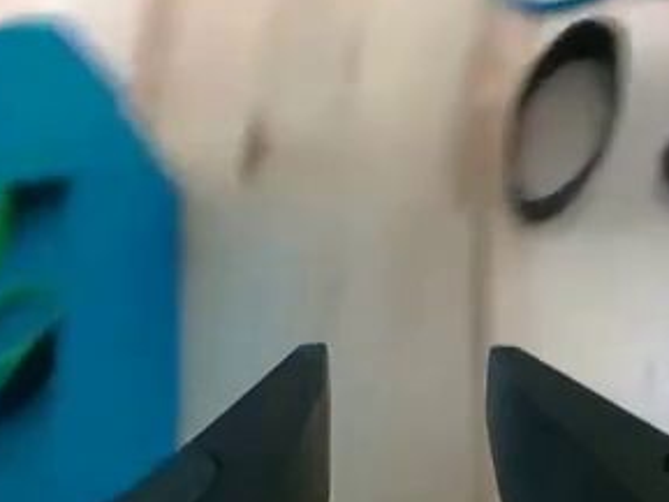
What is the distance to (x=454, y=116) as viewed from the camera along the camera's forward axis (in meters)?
0.22

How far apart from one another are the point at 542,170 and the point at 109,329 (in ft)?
0.40

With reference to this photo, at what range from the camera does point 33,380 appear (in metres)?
0.22

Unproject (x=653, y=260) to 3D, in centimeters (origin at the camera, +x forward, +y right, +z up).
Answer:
(19.2, 8.3, -0.2)

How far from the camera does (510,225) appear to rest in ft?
0.67

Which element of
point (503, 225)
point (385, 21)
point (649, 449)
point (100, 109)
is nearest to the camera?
point (649, 449)

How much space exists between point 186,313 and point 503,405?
0.460 feet

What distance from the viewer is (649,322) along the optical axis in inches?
7.42

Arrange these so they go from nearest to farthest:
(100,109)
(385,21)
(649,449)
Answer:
1. (649,449)
2. (100,109)
3. (385,21)

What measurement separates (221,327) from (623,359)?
0.11 meters

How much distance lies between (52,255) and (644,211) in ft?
0.57

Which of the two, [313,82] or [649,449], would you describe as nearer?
[649,449]

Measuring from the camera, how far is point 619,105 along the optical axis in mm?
206

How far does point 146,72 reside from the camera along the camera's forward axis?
249 millimetres

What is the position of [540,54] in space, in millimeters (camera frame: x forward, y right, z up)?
(213, 59, 56)

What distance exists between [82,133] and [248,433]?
165mm

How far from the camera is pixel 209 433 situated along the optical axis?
3.02 inches

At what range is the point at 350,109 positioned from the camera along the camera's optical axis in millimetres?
226

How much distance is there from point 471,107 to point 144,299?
0.349 feet

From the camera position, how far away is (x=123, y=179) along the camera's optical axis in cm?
18.8

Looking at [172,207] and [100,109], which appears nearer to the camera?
[100,109]

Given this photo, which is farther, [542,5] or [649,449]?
[542,5]

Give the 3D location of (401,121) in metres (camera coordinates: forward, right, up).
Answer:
(0.221, 0.020, 0.038)
